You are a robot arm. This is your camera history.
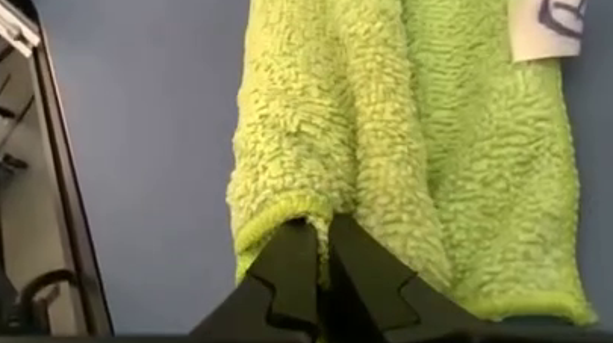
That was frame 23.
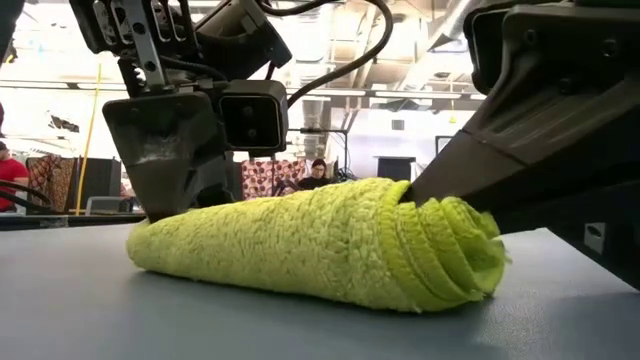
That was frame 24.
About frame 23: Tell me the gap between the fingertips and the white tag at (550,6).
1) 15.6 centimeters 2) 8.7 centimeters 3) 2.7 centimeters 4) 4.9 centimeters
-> 2) 8.7 centimeters
